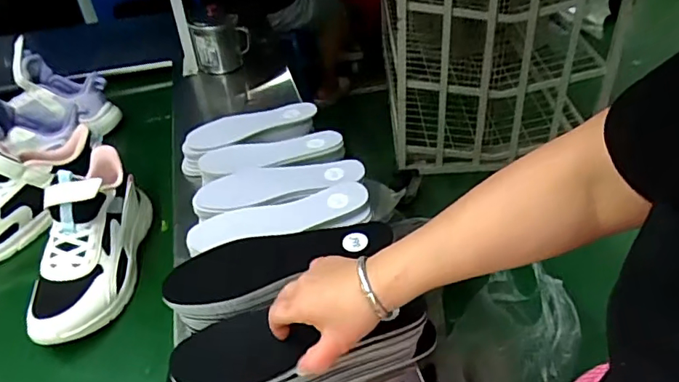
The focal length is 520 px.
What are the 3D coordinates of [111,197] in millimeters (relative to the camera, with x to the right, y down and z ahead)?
(-288, 8, 657)

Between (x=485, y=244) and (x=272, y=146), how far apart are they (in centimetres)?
44.4

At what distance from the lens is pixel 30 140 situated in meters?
0.794

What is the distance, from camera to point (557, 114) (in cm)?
169.9

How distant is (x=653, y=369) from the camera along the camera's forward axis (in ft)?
0.700

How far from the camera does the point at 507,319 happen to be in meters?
1.172

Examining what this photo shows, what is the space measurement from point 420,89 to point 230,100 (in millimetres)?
628

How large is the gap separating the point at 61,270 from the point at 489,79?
4.767ft

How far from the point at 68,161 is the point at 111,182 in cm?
9.1

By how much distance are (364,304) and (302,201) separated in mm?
263

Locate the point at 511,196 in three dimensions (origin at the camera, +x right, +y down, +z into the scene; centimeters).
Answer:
(13.0, 0.4, 39.5)

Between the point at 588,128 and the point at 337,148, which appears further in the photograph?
the point at 337,148

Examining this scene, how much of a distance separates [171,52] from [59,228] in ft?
1.928

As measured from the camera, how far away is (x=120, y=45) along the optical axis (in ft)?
3.815

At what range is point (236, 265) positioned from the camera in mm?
553

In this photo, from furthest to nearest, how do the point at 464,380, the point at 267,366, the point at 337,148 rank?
the point at 464,380, the point at 337,148, the point at 267,366

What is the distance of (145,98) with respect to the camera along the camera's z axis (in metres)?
1.077

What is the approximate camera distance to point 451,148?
1791mm

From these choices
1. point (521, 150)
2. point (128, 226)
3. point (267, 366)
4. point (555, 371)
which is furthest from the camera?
point (521, 150)

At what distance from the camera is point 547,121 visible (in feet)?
6.034

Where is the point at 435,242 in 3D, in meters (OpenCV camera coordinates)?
(0.076, 0.041, 0.414)

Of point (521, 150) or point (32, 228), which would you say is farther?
point (521, 150)

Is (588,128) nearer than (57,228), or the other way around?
(588,128)
